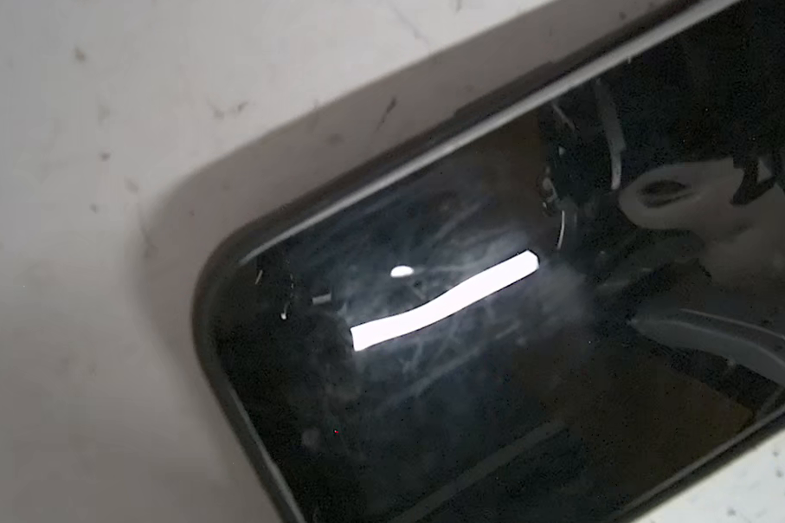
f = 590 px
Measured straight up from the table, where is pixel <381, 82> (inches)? 0.0 inches.
